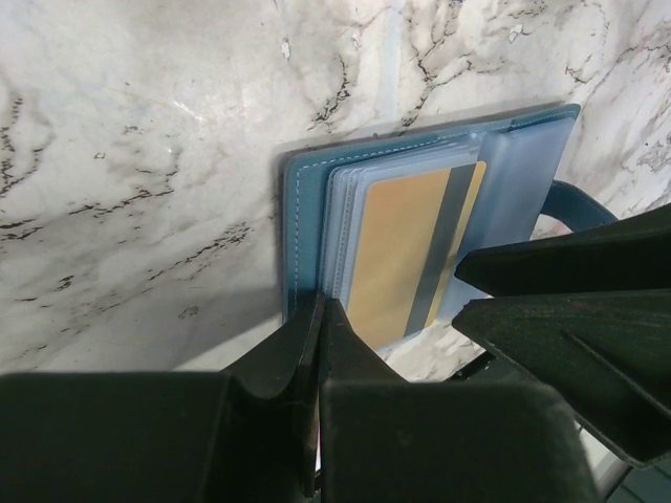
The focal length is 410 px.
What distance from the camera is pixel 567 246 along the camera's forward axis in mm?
160

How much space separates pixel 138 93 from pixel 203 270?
0.052m

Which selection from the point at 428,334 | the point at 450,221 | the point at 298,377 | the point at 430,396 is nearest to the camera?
the point at 430,396

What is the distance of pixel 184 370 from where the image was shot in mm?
136

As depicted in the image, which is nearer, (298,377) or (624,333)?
(298,377)

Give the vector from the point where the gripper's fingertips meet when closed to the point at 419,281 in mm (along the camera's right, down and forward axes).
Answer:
(40, -8, 22)

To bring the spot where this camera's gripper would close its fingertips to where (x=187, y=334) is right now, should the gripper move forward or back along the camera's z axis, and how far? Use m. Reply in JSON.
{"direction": "back", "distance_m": 0.019}

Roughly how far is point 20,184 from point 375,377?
0.272ft

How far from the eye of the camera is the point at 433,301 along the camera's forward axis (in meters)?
0.187

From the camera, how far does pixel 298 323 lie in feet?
0.370

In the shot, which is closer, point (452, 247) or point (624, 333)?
point (624, 333)

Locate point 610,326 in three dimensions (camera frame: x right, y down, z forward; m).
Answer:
(0.089, 0.023, 0.133)

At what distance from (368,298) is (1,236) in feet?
0.361

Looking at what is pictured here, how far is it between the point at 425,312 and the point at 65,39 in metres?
0.160

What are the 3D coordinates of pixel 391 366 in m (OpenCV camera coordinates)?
(0.029, 0.060, 0.225)

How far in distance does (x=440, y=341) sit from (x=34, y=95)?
0.225m

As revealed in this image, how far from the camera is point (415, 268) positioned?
0.164 metres

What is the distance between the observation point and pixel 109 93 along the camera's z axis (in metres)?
0.086

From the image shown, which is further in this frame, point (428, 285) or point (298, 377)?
point (428, 285)

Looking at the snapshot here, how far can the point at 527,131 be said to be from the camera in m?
0.166

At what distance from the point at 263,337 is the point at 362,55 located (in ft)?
0.331

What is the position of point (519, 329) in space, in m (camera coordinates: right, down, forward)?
(0.063, 0.026, 0.143)

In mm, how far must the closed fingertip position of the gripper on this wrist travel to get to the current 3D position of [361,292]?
16

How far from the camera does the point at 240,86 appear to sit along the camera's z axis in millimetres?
102

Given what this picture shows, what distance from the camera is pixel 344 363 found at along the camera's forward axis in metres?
0.085

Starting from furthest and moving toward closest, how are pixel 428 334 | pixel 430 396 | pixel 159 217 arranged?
1. pixel 428 334
2. pixel 159 217
3. pixel 430 396

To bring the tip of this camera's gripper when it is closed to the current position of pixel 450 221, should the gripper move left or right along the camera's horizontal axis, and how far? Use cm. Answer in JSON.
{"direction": "right", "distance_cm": 5.0}
